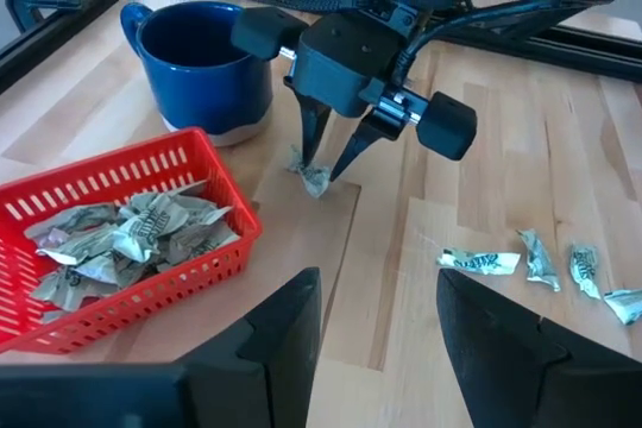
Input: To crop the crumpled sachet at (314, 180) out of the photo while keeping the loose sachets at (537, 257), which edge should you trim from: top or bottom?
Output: top
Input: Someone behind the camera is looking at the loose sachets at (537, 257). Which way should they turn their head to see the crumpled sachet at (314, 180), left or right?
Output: left
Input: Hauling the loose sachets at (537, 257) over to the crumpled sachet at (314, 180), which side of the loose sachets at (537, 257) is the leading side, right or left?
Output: left
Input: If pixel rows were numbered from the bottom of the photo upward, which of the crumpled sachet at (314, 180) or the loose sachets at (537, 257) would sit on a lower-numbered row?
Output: the loose sachets
